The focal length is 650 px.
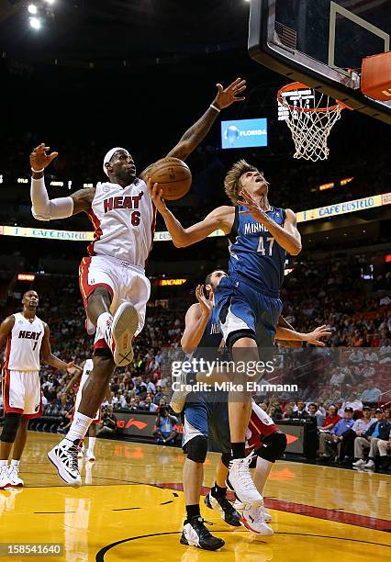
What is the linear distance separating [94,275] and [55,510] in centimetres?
238

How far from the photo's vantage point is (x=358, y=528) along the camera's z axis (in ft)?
17.8

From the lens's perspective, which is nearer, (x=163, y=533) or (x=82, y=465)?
(x=163, y=533)

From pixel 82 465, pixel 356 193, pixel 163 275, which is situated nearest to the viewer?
pixel 82 465

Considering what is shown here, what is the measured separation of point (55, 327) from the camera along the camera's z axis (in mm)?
30297

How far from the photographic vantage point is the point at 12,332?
7.93m

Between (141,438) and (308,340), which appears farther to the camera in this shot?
(141,438)

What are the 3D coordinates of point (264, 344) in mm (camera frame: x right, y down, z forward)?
(541, 498, 5094)

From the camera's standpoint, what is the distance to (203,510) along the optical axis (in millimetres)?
6070

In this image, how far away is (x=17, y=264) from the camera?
3269cm

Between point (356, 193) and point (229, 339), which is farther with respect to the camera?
point (356, 193)

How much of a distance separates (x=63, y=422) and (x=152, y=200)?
1493cm

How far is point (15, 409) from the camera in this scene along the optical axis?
7.51 m

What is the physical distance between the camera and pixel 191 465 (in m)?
4.75

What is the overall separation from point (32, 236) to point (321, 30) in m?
25.8

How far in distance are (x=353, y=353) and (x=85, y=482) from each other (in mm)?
8708

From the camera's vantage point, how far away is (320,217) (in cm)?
2450

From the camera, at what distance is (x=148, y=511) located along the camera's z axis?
585 cm

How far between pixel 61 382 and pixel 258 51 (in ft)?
59.1

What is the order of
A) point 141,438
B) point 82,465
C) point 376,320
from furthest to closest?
point 376,320, point 141,438, point 82,465

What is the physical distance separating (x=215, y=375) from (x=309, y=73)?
265 cm

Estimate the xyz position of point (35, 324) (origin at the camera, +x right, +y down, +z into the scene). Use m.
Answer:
(-1.99, 0.54, 8.10)

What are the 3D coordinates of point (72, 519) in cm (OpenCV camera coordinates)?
(-99, 190, 521)
